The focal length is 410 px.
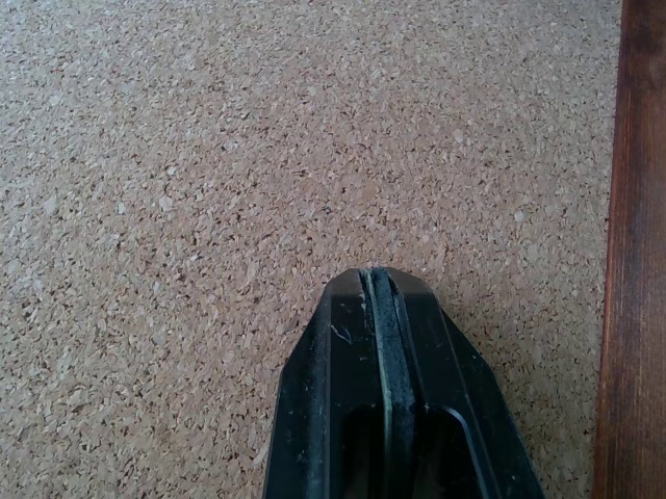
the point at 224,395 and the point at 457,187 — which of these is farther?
the point at 457,187

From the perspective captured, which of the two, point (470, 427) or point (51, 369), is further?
point (51, 369)

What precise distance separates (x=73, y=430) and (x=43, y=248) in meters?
0.049

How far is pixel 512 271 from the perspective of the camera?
106 millimetres

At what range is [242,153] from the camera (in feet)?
0.390

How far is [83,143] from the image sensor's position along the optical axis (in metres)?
0.120

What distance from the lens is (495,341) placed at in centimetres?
9.9

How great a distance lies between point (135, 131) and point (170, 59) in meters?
0.029

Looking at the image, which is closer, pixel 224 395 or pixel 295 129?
pixel 224 395

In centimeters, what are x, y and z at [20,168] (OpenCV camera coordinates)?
(-9.2, -2.4, 11.7)

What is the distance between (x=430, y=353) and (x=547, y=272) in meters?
0.058

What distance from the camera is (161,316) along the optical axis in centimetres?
10.1

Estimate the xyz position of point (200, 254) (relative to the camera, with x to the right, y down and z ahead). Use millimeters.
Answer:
(-35, 1, 107)

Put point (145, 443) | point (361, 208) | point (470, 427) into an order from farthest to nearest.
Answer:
point (361, 208) → point (145, 443) → point (470, 427)

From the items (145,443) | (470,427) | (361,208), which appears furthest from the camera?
(361,208)

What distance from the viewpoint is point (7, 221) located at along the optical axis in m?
0.111

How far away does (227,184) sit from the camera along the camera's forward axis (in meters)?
0.115

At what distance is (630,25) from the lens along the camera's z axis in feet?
0.449

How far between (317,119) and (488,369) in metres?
0.088

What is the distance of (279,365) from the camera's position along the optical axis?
97 mm

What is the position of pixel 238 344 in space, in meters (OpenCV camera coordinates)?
(-0.023, 0.023, 0.099)
